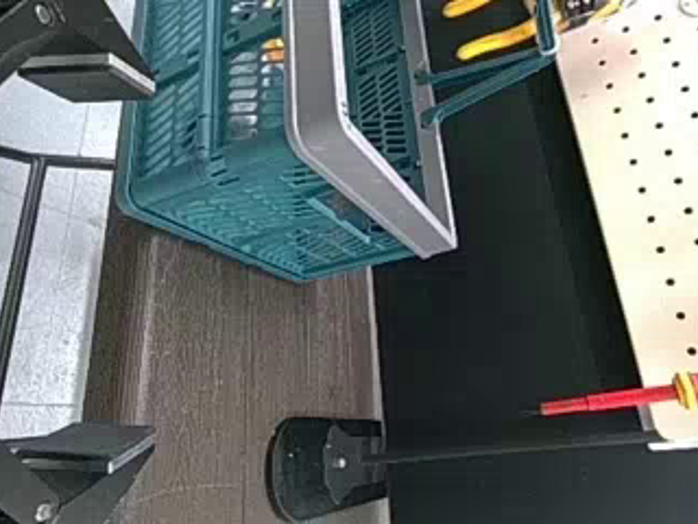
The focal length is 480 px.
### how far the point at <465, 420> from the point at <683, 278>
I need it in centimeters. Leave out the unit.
25.9

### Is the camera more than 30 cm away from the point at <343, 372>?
Yes.

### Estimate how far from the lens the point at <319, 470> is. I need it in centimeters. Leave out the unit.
43.3

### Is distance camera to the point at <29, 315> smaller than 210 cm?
Yes.

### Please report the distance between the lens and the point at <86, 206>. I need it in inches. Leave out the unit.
41.4

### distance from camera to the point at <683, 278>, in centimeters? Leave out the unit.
42.2

